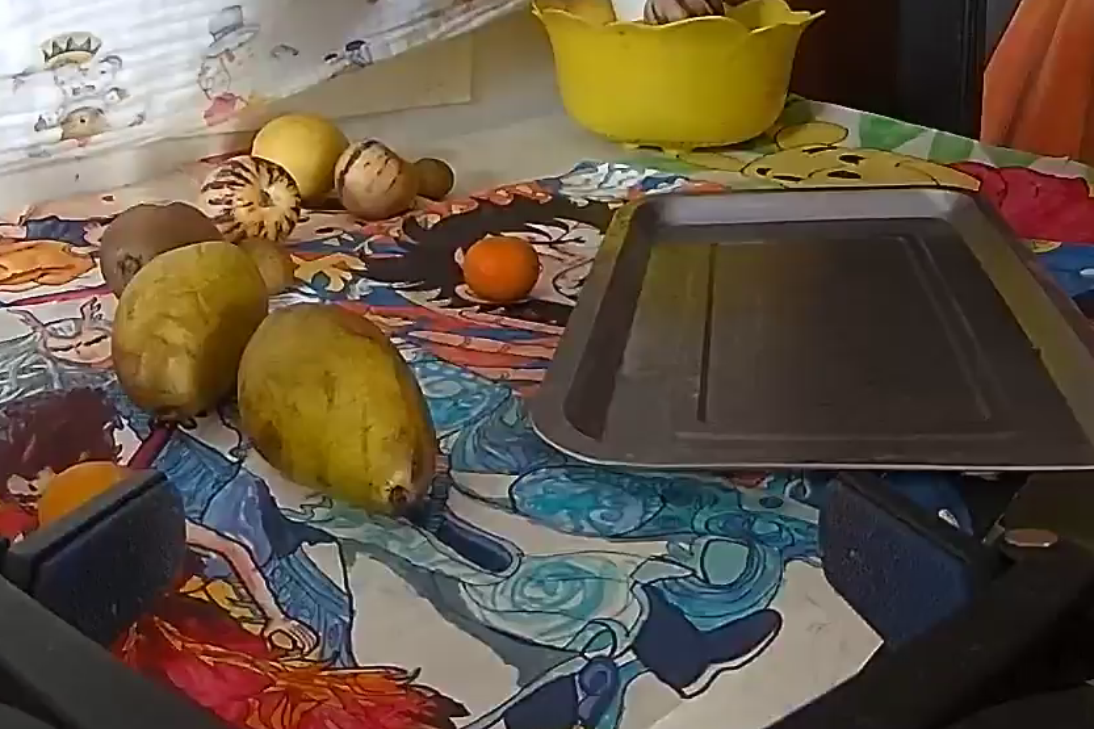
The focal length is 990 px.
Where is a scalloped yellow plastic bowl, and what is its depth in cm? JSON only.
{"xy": [675, 80], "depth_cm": 66.4}
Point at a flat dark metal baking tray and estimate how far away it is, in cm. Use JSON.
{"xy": [846, 335], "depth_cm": 38.7}
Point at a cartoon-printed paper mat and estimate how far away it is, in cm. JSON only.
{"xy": [595, 585], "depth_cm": 23.8}
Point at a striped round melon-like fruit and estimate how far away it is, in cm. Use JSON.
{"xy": [683, 1], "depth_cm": 63.3}
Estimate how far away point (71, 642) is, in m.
0.07
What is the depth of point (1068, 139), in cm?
84.5
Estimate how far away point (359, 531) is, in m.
0.28
